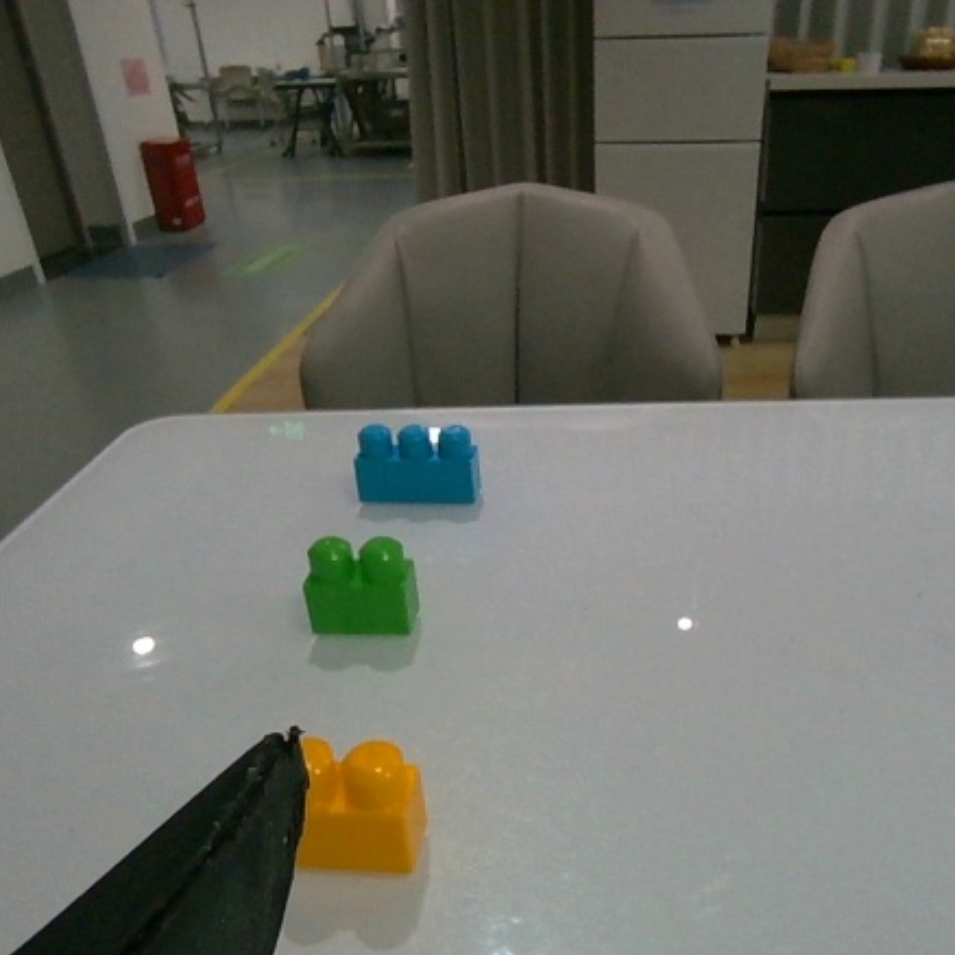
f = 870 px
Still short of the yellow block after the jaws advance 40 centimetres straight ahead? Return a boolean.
False
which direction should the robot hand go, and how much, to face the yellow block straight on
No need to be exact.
Left by 9 centimetres / down by 22 centimetres
